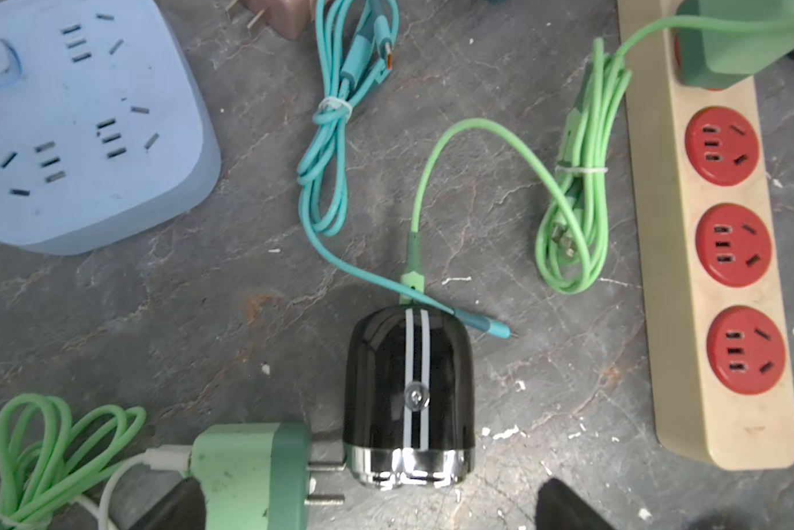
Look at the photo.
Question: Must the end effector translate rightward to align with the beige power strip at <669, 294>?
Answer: Yep.

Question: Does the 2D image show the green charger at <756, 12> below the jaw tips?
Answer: Nope.

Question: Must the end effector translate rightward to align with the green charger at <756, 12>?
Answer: Yep.

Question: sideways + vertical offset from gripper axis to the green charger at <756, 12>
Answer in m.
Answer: 0.150m right, 0.105m up.

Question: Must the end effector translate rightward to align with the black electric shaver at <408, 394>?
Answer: Yep.

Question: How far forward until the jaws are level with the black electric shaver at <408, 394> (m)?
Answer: 0.056m.

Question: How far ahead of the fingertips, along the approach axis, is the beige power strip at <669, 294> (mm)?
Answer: 101mm.

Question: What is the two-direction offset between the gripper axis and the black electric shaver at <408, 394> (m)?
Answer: 0.014m right, 0.024m down.

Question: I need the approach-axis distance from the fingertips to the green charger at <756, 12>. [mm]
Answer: 115mm.

